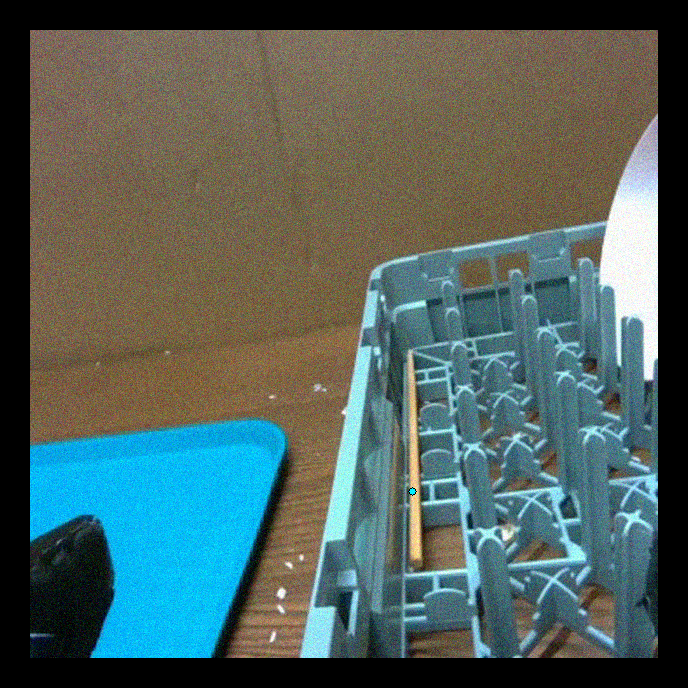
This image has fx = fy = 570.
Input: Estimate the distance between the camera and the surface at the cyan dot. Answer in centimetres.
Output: 34.2
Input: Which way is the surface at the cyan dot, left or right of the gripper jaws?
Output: right
